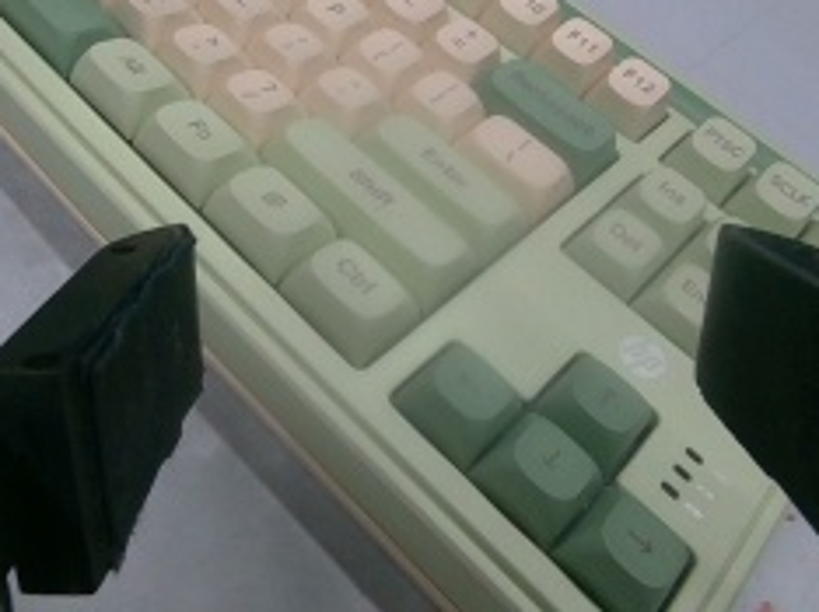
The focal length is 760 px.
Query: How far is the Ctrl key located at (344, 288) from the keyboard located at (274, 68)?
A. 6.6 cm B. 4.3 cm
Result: A
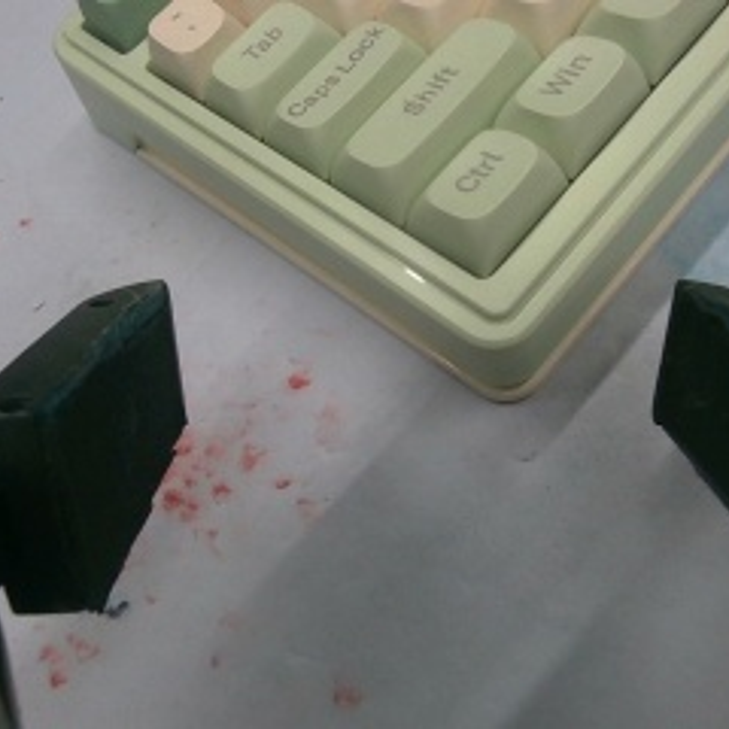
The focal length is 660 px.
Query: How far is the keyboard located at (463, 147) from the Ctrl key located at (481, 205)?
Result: 1.7 cm
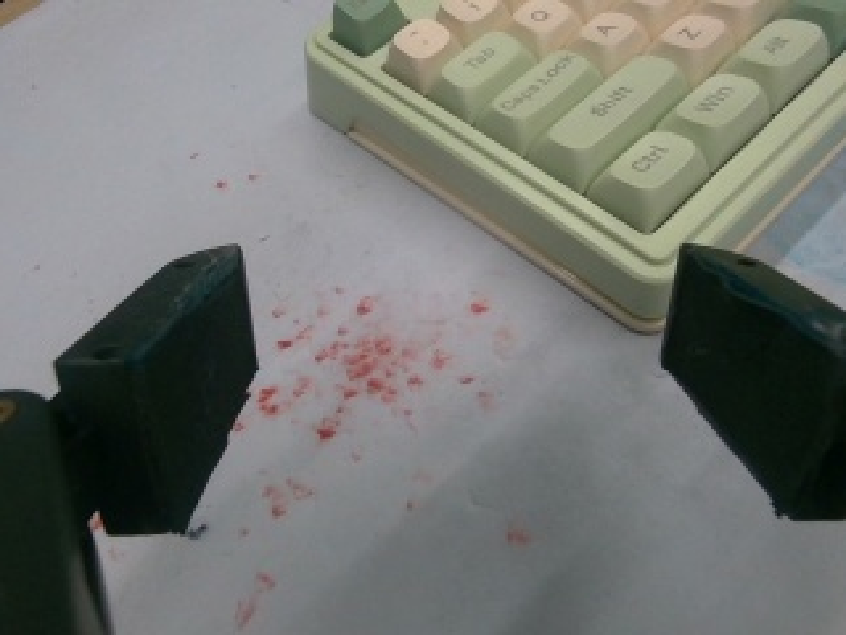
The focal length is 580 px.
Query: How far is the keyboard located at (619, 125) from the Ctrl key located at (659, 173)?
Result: 1.7 cm
